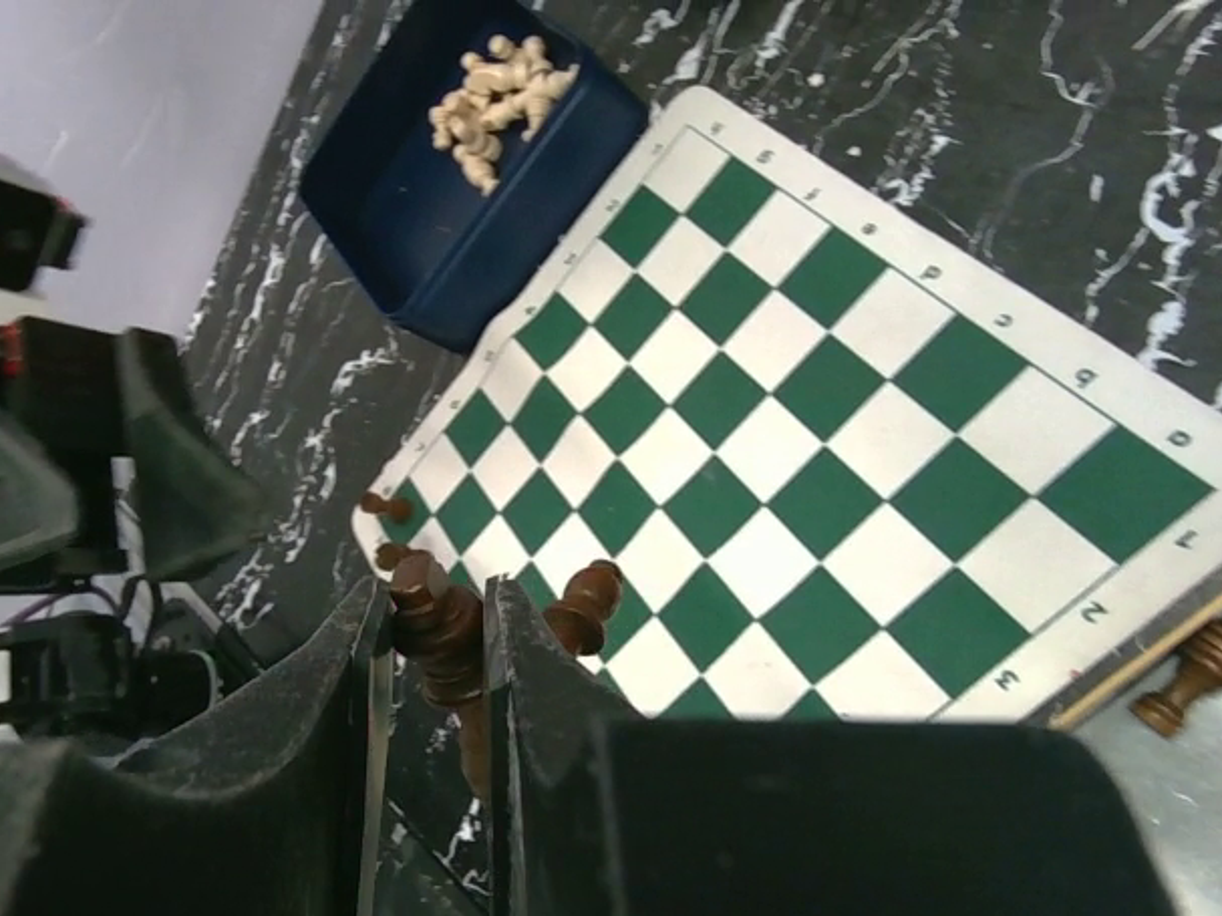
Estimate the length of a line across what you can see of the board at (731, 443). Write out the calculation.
Real size ≈ 33.5 cm
Opposite edges: (514, 305), (1088, 670)
Size in pixels = √((1088 - 514)² + (670 - 305)²) = 680 px
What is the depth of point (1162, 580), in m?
0.29
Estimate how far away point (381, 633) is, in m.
0.11
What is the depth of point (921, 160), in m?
0.38
